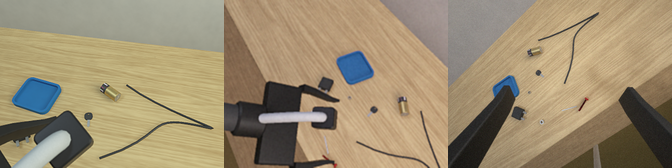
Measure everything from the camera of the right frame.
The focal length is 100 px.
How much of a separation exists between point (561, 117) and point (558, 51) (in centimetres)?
22.4

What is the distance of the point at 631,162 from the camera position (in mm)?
471

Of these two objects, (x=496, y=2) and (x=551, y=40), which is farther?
(x=496, y=2)

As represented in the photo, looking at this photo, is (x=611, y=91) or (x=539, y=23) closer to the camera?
(x=611, y=91)

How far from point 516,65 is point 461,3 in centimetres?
42.1

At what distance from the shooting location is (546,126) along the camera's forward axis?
1.049 ft

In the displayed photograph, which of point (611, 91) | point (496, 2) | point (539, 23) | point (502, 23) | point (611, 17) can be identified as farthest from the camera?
point (502, 23)

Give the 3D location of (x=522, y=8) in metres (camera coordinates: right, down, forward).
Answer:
(-0.236, -0.473, 0.618)

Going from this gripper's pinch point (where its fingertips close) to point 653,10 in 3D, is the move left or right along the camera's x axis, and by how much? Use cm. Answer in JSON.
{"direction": "right", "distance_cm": 25.8}

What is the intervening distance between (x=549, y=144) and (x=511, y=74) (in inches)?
11.66

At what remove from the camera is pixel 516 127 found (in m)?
0.352

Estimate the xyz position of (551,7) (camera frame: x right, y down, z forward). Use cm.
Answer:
(-3.4, -30.7, 39.5)

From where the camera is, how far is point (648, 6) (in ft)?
0.937

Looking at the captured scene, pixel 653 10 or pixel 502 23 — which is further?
pixel 502 23

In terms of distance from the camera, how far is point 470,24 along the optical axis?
53.6 cm

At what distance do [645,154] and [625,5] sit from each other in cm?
62.3

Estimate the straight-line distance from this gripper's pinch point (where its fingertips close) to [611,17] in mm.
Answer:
349

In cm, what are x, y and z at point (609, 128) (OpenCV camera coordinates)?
(44.2, 39.9, 87.3)

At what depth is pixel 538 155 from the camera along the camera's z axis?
1.025m

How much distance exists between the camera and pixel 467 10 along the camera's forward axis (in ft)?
1.603

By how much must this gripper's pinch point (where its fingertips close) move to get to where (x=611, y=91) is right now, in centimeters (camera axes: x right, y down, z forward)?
(13.8, 1.1, 18.3)

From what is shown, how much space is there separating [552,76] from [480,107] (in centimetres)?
35.0

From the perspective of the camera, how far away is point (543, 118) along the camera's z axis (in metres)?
0.328

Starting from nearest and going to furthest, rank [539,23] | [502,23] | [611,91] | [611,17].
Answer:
[611,91] < [611,17] < [539,23] < [502,23]

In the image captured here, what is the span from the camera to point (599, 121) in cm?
90.7

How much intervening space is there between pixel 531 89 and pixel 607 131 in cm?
84.0
